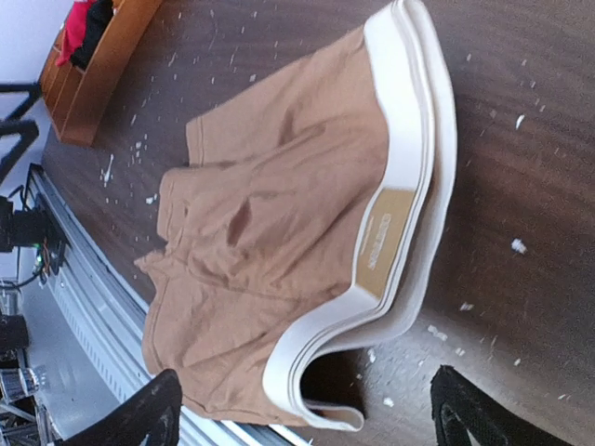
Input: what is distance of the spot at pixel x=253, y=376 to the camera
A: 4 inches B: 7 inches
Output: B
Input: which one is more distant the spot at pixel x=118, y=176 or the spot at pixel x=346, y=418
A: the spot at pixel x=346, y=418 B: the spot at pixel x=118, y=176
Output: B
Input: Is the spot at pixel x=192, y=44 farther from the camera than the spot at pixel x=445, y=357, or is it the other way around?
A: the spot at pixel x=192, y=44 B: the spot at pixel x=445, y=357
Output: A
